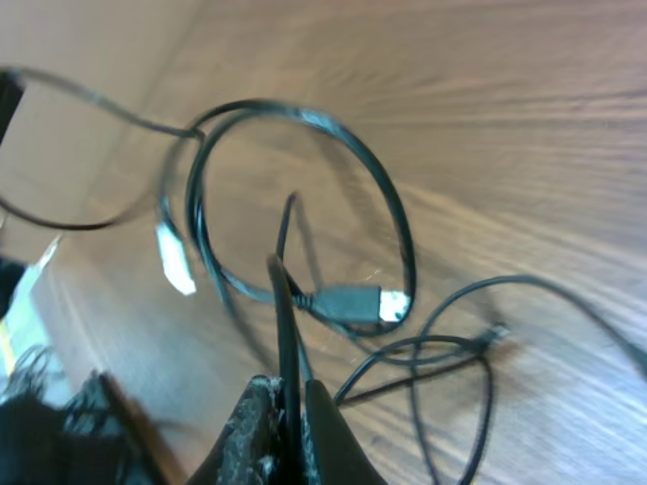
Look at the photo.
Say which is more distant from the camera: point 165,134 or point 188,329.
Point 165,134
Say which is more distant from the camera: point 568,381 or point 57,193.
Point 57,193
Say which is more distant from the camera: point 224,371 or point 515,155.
Point 224,371
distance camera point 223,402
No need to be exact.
0.43m
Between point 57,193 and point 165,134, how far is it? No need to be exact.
0.27m
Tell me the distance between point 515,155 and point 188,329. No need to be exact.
0.39m
